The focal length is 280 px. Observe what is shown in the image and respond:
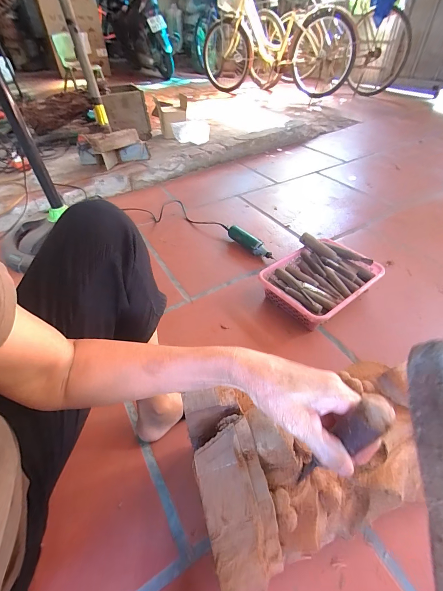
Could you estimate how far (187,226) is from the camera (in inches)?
45.49

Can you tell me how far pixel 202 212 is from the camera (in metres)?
1.217

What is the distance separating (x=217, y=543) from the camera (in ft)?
0.815

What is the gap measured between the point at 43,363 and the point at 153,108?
2.698m

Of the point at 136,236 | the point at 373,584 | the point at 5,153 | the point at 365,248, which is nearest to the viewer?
the point at 136,236

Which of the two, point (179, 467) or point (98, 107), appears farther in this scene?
point (98, 107)

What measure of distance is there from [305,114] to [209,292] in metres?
2.305

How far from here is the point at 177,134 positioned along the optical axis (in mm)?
1741

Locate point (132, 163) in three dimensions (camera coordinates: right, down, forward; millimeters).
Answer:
(-462, -682, 1444)

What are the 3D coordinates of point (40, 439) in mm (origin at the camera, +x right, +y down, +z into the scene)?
(-225, 179, 346)

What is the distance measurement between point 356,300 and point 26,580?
88.2 cm

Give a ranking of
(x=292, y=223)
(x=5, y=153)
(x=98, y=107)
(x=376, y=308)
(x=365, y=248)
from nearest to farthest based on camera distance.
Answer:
(x=376, y=308), (x=365, y=248), (x=292, y=223), (x=98, y=107), (x=5, y=153)

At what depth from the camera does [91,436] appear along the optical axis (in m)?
0.577

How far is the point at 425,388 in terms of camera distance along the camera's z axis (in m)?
0.150

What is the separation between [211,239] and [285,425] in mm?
916

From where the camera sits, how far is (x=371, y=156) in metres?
1.698

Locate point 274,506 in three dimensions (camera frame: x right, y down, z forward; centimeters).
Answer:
(5.2, 20.6, 27.2)

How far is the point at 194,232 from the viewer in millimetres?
1122

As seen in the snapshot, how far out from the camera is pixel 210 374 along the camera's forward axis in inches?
10.86

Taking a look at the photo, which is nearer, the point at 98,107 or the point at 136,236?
the point at 136,236

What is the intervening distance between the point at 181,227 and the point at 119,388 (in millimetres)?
936

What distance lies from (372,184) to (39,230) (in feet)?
4.933

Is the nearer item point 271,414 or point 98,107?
point 271,414
